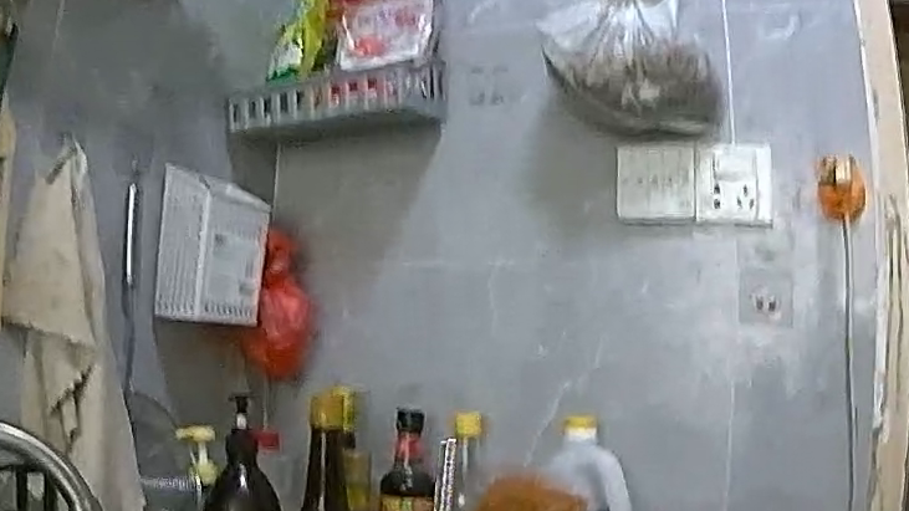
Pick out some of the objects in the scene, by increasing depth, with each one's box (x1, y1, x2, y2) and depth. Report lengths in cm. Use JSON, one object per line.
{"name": "white wall socket", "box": [694, 144, 773, 225], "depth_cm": 75.3}
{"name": "white plastic basket", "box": [154, 165, 270, 326], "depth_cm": 78.7}
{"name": "red plastic bag", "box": [240, 226, 313, 382], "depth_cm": 89.4}

